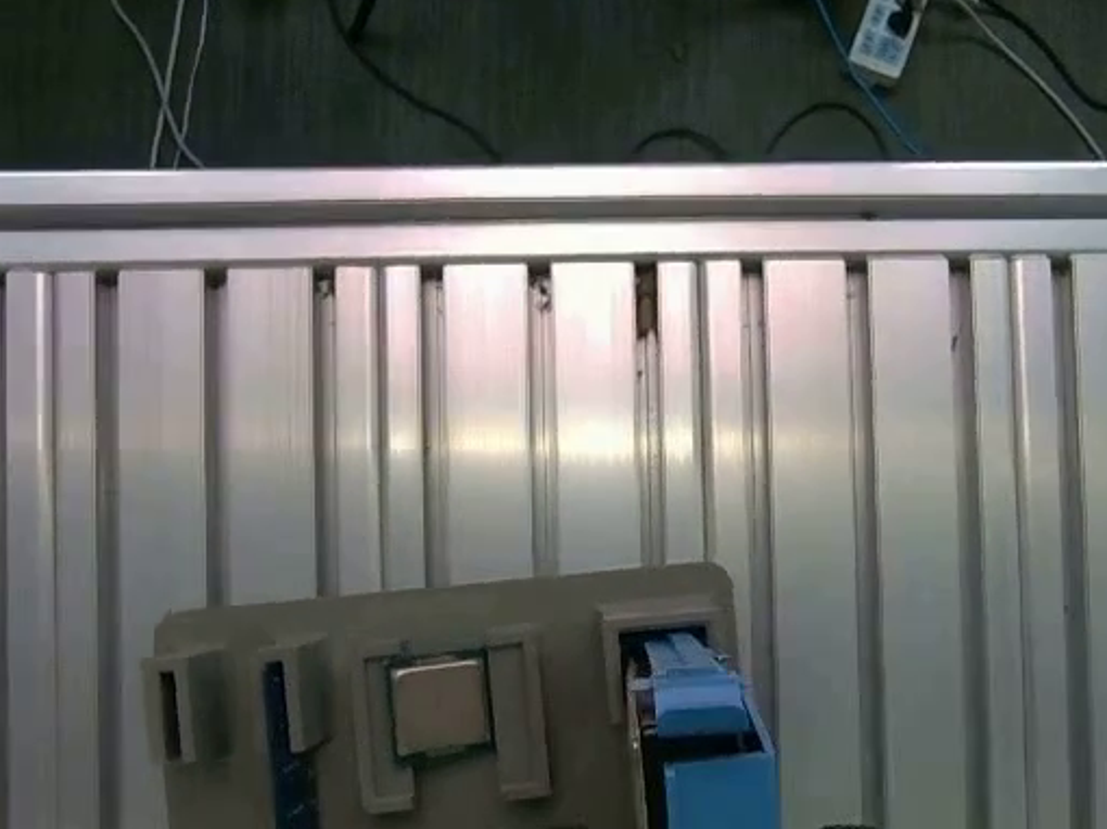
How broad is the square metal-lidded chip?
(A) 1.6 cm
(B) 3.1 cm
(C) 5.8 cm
(B) 3.1 cm
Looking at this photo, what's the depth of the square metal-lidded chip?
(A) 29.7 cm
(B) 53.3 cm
(A) 29.7 cm
